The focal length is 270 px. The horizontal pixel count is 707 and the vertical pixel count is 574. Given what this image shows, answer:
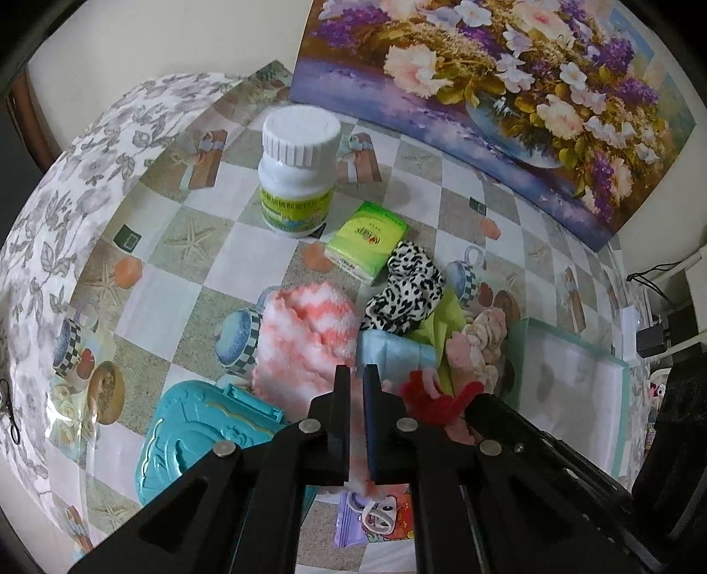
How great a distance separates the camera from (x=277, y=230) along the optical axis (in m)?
0.215

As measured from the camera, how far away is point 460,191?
11.58 inches

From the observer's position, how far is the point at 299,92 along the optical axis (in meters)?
0.284

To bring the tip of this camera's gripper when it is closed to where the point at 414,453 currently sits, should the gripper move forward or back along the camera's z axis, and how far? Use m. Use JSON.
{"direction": "back", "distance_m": 0.061}

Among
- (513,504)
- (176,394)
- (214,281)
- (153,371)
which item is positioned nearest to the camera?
(513,504)

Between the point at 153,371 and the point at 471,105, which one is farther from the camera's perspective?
the point at 471,105

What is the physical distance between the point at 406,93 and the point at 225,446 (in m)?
0.382

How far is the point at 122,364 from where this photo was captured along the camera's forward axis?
153 mm

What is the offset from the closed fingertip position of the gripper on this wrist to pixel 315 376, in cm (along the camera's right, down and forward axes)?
(-2.0, 0.6, 1.5)

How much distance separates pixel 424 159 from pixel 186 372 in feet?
1.132

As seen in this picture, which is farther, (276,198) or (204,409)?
(276,198)

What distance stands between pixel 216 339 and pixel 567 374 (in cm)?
37.0

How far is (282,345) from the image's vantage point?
149 millimetres

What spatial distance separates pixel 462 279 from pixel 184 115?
1.376 ft

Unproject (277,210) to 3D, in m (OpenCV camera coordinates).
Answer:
(-0.055, -0.069, 0.187)

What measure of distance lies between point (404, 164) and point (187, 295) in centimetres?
27.1

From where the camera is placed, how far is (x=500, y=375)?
224 mm

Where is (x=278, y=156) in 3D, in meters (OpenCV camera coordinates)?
(-0.045, -0.090, 0.144)

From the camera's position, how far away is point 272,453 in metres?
0.066

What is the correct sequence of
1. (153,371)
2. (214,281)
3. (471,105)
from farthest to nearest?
(471,105), (214,281), (153,371)

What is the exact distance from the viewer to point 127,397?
0.483 ft

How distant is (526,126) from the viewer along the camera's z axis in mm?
247

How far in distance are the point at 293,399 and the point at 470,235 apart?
0.805 feet

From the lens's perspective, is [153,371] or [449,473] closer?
[449,473]

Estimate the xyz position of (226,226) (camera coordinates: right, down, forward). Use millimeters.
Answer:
(-112, -69, 216)

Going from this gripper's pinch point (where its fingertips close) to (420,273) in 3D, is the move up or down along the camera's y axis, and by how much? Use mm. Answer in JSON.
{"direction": "up", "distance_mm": 56}

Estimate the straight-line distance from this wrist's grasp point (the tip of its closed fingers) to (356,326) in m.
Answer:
0.041
